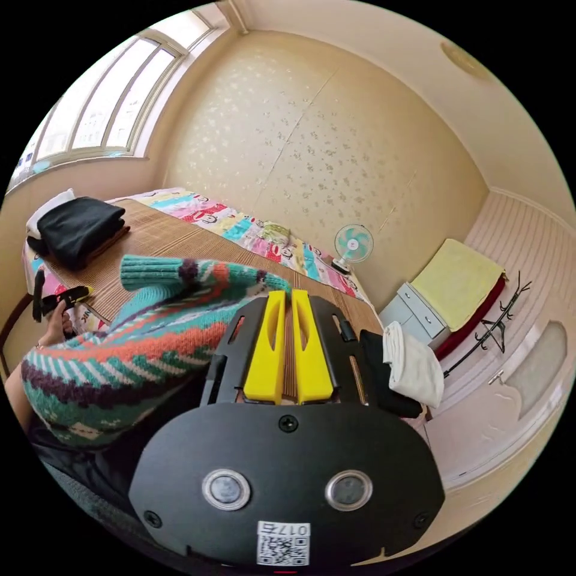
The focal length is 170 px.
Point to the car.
The camera can't see the car from here.
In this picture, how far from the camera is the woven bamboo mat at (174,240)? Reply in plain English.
The depth at the woven bamboo mat at (174,240) is 0.83 m.
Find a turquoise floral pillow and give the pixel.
I can't answer that: there isn't a turquoise floral pillow in the photo.
